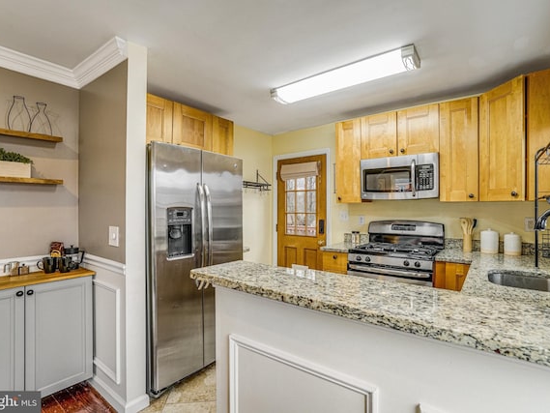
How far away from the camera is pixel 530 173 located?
7.23 ft

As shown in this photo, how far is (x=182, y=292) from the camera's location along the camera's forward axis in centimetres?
223

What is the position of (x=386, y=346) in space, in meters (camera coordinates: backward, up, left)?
(-0.78, -0.39, -0.31)

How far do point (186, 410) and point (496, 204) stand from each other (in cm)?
317

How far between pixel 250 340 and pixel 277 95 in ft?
7.37

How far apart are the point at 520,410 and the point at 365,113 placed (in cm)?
316

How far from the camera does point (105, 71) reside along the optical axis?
85.3 inches

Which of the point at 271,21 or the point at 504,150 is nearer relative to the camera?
the point at 271,21

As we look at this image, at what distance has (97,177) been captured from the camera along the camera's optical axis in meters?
2.26

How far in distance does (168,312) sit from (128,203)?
2.78ft

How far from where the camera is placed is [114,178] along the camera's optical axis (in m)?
2.08

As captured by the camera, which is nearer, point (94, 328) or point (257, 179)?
point (94, 328)

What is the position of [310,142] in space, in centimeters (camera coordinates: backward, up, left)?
(-395, 88, -50)

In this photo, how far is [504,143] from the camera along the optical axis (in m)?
2.34

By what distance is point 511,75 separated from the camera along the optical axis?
2.34 metres

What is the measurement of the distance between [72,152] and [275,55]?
187 cm

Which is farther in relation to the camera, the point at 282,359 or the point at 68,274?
the point at 68,274

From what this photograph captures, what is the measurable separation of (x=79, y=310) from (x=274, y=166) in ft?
9.57

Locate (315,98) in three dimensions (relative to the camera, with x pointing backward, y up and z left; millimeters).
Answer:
(-2901, 1096, -413)

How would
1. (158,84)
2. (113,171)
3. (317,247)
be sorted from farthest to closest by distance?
(317,247) > (158,84) > (113,171)

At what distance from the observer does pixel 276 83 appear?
8.52 ft

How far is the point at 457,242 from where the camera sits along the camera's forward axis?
2.90 m

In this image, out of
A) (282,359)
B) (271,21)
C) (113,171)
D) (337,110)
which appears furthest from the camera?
(337,110)
